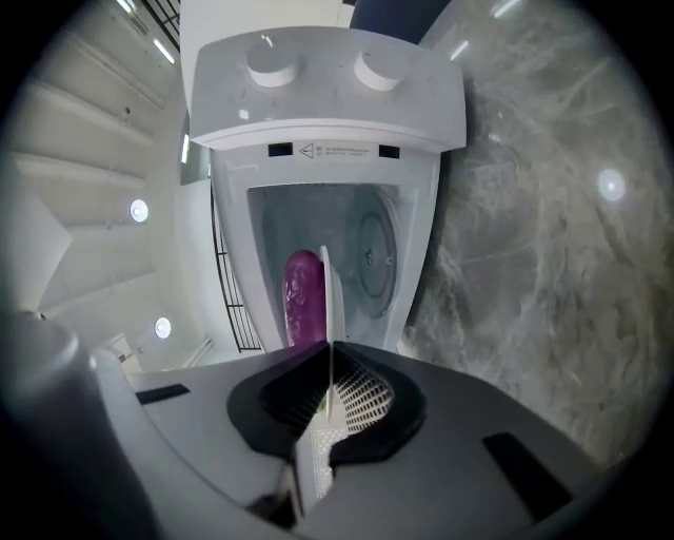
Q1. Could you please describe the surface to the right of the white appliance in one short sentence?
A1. It is a shiny grey surface with a marble-like pattern.

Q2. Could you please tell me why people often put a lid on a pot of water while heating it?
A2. A lid keeps heat in, so the water boils sooner.

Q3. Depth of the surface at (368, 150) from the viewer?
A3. It's 12.9 cm away.

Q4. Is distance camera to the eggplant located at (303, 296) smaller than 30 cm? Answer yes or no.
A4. yes

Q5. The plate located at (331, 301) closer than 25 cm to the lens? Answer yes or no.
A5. yes

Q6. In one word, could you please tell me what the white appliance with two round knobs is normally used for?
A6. Heating

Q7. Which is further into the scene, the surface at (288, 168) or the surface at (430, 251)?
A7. The surface at (430, 251), I'd say.

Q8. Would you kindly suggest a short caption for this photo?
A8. Gripper with eggplant at an open microwave

